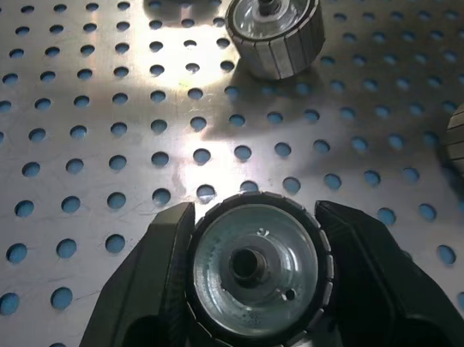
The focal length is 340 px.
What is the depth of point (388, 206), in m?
0.116
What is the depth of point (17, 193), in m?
0.117
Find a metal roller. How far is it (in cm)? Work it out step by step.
Position in the image: (275, 29)
Endpoints: (229, 33), (322, 21)
Size in the image = √((322 − 229)² + (33 − 21)²) = 94 px
Real size ≈ 3.6 cm
Distance from the camera = focal length × real size / size in the image = 340 × 3.6 / 94 = 13.0 cm
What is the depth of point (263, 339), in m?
0.080
